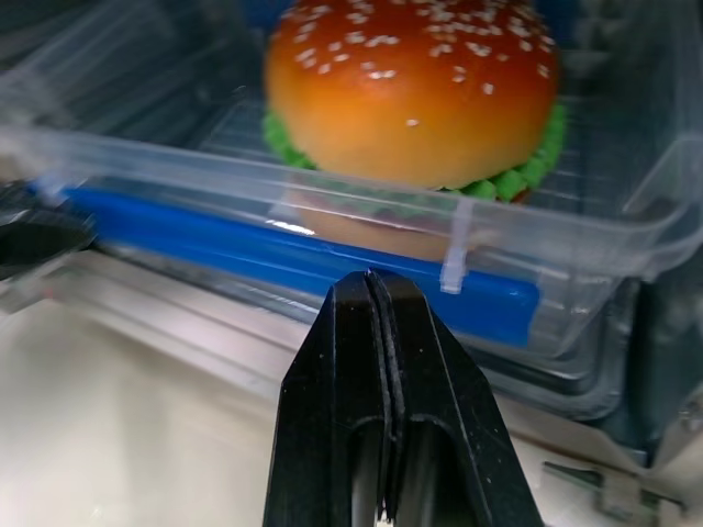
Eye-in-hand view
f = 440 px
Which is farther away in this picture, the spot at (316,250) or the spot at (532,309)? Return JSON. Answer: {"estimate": "spot at (316,250)"}
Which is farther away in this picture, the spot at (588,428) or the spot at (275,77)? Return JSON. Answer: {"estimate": "spot at (275,77)"}
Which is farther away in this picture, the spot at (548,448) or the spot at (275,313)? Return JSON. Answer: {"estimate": "spot at (275,313)"}
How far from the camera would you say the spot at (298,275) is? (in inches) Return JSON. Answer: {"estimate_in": 5.9}
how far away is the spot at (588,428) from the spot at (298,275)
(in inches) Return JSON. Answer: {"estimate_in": 4.0}
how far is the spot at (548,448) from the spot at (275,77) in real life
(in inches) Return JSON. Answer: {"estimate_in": 5.8}
